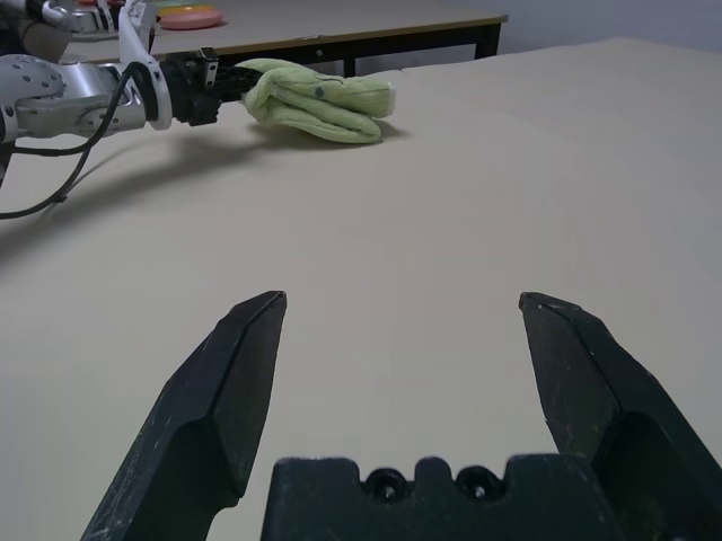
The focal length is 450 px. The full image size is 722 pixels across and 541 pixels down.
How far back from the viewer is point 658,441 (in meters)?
0.071

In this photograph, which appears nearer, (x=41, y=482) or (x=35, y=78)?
(x=41, y=482)

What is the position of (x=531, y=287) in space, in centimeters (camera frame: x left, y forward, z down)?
(-12.3, 30.3, 1.2)

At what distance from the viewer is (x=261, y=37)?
1.137 meters

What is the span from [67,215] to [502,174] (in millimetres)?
419

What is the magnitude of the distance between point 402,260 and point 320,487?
0.898 feet

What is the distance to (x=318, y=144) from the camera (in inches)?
20.50

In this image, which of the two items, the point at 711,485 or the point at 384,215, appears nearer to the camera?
the point at 711,485

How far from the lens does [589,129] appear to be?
56.6 cm

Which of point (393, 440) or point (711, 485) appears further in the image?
point (393, 440)

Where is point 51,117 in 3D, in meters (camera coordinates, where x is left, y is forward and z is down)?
(0.252, 0.363, -0.128)

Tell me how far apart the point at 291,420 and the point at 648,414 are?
175 millimetres

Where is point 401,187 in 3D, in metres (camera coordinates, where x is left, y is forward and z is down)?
(-0.046, 0.430, -0.081)

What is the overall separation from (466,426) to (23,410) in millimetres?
229

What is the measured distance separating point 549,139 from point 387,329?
396 millimetres

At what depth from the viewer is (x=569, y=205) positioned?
15.68 inches

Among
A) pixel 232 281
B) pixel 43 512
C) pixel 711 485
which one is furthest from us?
pixel 232 281

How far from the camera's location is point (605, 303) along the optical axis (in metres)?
0.291

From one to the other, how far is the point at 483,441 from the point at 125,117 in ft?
1.325

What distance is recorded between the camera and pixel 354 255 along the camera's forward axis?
33.3 centimetres

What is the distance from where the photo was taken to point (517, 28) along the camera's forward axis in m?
1.477

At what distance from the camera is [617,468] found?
8.0cm

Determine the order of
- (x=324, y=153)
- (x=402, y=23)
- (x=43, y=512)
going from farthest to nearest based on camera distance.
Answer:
(x=402, y=23) > (x=324, y=153) > (x=43, y=512)
